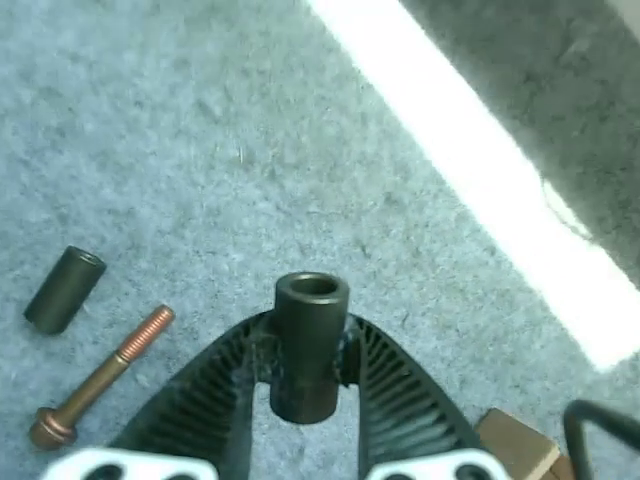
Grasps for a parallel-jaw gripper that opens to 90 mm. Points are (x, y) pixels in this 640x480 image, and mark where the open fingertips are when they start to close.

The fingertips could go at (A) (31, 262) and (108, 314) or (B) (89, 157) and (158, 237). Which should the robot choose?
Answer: A

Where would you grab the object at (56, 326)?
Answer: [[28, 265], [111, 310]]

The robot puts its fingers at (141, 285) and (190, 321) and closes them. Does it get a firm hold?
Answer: No

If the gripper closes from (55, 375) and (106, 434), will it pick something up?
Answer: Yes

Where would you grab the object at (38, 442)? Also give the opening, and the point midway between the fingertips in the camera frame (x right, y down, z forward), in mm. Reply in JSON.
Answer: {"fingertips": [[77, 349], [139, 393]], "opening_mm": 34, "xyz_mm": [-101, 60, 206]}

